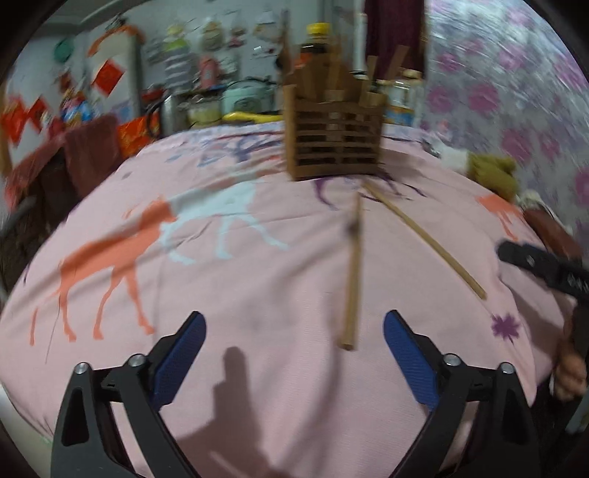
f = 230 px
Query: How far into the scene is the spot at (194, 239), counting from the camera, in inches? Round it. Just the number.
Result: 8
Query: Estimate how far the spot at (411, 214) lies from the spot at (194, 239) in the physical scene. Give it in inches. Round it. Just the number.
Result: 10
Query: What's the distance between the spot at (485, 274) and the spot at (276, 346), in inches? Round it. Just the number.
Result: 8
